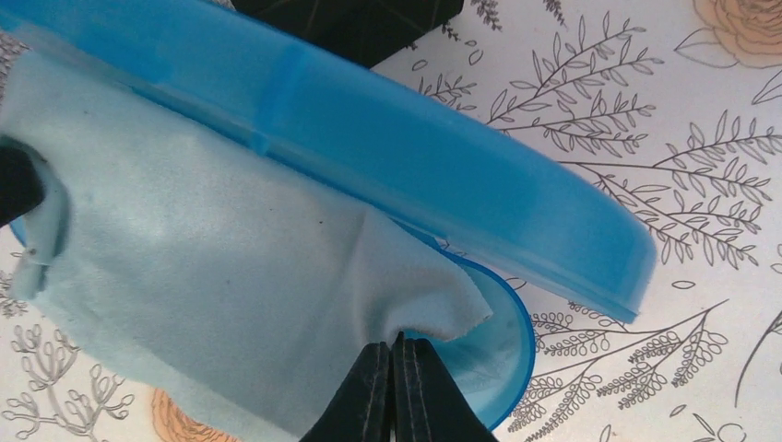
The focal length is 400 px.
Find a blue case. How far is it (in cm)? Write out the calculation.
Position in the image: (324, 117)
Edges: (309, 175), (361, 67)
Size in pixels = √((361 - 309)² + (175 - 67)²) = 120 px
Physical size ≈ 1.5 cm
Distance = focal length · physical size / size in pixels = 400 · 1.5 / 120 = 5.0 cm
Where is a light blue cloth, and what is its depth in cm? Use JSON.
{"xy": [220, 275], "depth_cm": 11.4}
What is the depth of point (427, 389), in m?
0.07
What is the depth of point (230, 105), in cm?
4.9
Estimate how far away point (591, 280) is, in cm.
5.1
